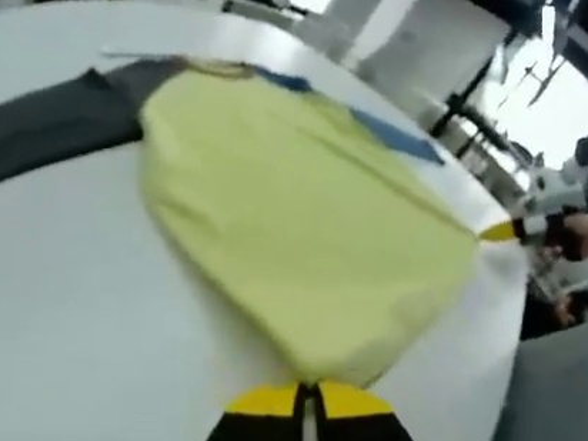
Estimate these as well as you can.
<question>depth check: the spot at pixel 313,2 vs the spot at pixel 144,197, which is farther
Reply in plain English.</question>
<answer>Of the spot at pixel 313,2 and the spot at pixel 144,197, the one farther from the camera is the spot at pixel 313,2.</answer>
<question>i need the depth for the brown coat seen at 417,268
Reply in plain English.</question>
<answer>I'd need a view that shows the brown coat, and this one doesn't.</answer>
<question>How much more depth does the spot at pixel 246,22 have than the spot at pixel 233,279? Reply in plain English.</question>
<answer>Along the optical axis, the spot at pixel 246,22 lies beyond the spot at pixel 233,279 by 714 mm.</answer>
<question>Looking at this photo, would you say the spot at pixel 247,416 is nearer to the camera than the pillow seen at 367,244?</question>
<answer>This photo doesn't show any pillow.</answer>
